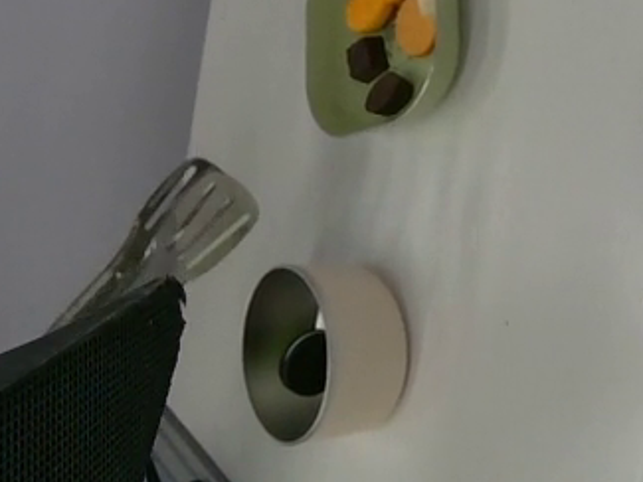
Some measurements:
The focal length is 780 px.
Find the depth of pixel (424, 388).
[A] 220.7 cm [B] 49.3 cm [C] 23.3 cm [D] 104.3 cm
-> B
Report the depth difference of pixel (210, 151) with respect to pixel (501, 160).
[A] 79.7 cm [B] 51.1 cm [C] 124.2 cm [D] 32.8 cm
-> D
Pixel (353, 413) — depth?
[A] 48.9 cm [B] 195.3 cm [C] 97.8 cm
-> A
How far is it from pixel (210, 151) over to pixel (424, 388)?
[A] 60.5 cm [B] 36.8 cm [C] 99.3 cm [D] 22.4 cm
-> B
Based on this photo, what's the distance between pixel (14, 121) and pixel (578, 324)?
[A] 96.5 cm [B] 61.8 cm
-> B
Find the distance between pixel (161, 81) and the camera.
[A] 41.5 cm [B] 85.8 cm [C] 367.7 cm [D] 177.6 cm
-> B
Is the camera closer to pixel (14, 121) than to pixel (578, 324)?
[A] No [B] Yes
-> A
